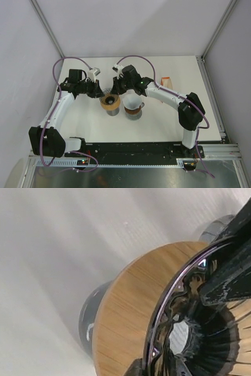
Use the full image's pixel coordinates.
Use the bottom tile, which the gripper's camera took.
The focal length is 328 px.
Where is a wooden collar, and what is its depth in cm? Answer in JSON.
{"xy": [131, 302], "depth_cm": 18.1}
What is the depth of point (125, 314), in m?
0.180
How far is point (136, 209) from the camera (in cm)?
32.1
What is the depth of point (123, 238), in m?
0.317
